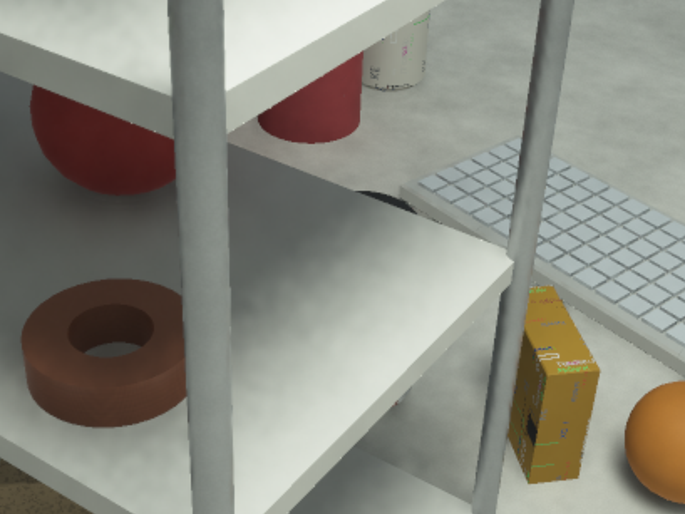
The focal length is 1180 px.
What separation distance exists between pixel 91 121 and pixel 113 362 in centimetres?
12.7

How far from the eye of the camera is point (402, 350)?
47.0 cm

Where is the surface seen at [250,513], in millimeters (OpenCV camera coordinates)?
(-31, 86, 397)

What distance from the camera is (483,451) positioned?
592 mm

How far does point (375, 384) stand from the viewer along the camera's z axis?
0.453 meters

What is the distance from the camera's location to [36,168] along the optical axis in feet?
1.883

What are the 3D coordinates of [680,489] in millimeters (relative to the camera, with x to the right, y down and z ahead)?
(176, 121, 618)

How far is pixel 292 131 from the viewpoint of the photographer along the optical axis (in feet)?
3.130

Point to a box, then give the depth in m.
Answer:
[551, 392], 0.616 m

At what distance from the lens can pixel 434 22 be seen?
3.827 ft

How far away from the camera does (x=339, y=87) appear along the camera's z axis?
937 millimetres

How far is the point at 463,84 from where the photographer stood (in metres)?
1.056
